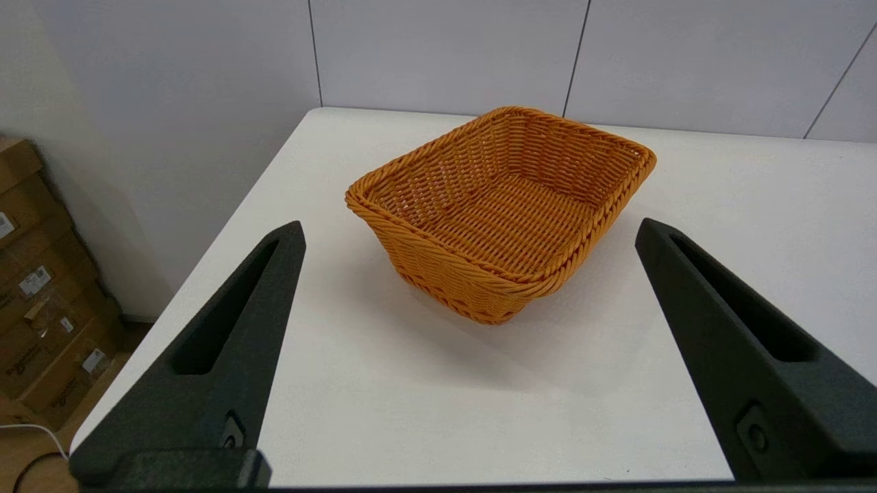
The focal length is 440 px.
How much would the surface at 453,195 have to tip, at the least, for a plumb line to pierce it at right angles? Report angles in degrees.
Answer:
74°
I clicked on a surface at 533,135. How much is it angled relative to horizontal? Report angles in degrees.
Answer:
84°
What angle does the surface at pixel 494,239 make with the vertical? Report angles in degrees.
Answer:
90°
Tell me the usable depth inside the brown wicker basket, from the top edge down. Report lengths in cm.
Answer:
8 cm
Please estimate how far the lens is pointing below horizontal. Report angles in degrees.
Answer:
40°
